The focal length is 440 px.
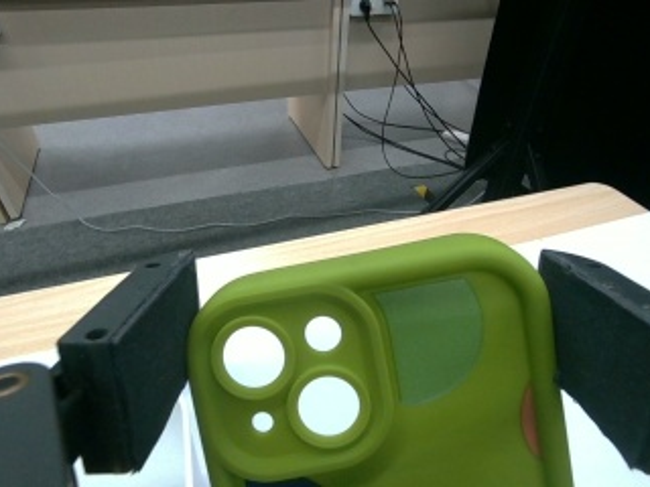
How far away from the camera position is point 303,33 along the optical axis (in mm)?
1495

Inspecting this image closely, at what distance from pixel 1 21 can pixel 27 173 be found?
0.645m

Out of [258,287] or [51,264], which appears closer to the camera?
[258,287]

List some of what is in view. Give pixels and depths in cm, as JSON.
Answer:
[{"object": "case", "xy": [376, 388], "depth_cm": 8.7}]

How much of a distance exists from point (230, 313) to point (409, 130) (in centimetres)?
214.8

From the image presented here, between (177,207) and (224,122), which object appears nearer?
(177,207)

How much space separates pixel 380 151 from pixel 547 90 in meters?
0.806

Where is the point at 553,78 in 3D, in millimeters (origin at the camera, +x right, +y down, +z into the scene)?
(652, -473, 1245)

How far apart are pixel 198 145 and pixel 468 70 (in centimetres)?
120.3

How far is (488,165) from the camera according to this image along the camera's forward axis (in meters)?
1.463

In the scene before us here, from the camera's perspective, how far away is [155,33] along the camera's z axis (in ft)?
4.504

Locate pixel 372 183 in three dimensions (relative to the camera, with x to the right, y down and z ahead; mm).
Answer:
(191, -240, 1769)

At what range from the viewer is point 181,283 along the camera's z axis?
0.286 ft

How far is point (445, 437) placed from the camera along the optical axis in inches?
3.50

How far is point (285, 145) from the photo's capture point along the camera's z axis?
200.7cm

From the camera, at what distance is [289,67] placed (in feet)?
5.153

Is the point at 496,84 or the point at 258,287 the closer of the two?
the point at 258,287

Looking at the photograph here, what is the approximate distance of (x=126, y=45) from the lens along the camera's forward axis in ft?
4.500
